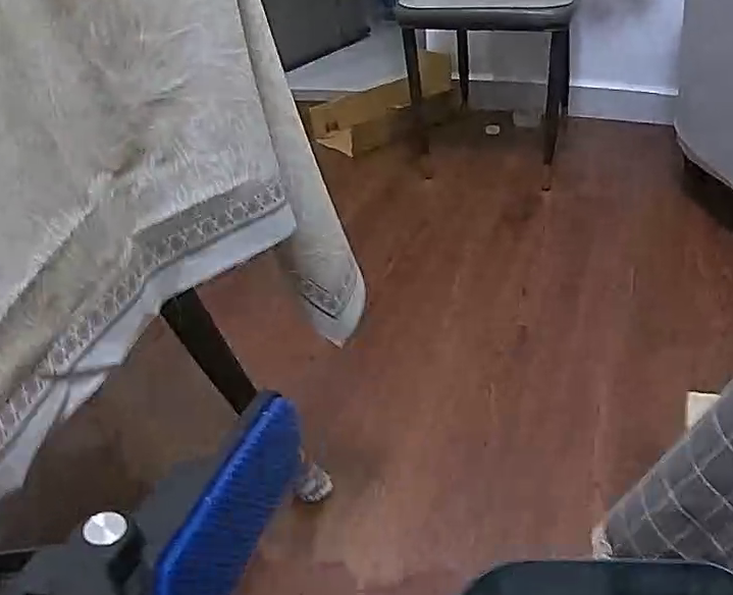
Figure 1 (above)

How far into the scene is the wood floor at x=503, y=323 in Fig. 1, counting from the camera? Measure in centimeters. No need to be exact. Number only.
106
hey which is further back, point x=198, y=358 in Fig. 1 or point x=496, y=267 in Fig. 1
point x=496, y=267 in Fig. 1
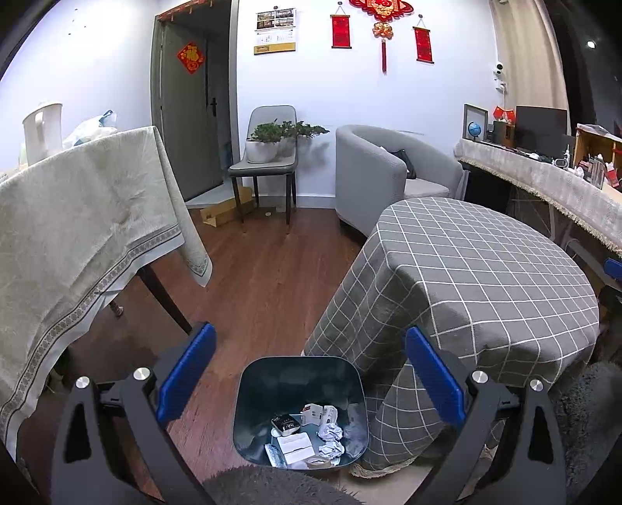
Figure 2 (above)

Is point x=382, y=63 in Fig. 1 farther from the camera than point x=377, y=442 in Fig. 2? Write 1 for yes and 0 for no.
1
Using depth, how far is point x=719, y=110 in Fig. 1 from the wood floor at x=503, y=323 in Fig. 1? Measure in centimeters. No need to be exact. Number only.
63
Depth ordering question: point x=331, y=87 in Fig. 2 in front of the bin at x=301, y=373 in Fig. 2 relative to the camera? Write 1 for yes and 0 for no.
0
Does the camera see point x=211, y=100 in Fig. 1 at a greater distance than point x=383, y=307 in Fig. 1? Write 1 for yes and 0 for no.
0
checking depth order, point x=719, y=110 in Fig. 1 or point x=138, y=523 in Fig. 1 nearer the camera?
point x=138, y=523 in Fig. 1
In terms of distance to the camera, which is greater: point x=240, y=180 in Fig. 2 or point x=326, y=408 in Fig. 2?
point x=240, y=180 in Fig. 2
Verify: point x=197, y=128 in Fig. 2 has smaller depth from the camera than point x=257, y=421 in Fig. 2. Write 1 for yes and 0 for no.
0
